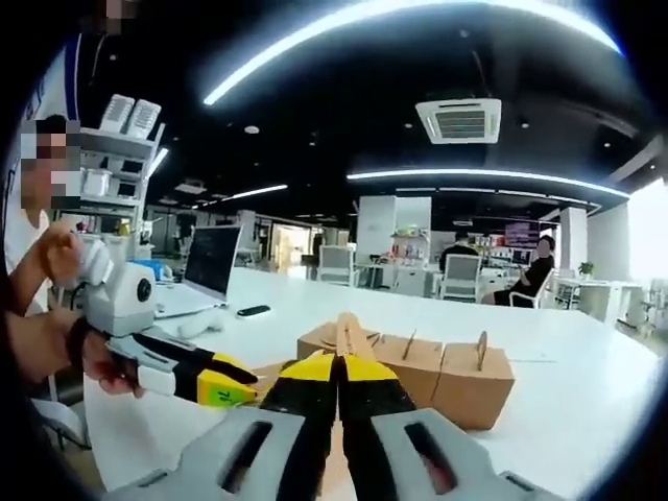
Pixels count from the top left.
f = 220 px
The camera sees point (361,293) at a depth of 1.05 m.
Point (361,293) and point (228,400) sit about 0.95 m from each other.
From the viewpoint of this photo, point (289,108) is 2.25 m away.
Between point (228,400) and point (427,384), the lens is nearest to point (228,400).
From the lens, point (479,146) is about 2.39 m away.
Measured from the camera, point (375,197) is 5.04 m away.
